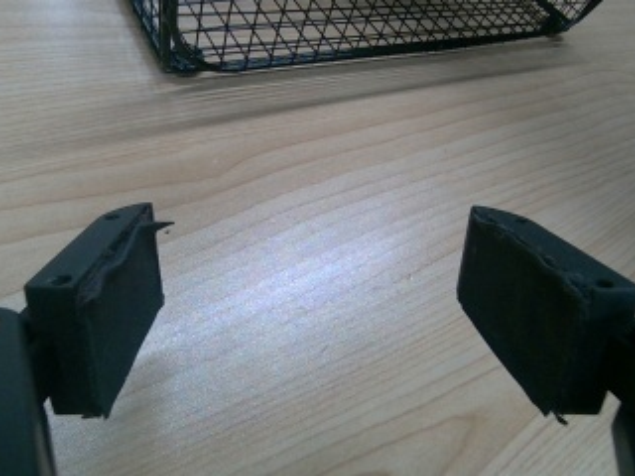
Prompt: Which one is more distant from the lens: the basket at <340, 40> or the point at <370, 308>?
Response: The basket at <340, 40> is the farther one.

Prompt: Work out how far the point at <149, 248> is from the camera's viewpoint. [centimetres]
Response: The depth is 9.7 cm.

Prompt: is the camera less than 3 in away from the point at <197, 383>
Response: Nope.

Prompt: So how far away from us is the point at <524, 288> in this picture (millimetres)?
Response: Maybe 88 mm.

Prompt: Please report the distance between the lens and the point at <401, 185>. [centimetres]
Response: It's about 20.5 cm away.

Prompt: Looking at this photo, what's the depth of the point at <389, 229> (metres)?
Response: Estimated at 0.189 m.

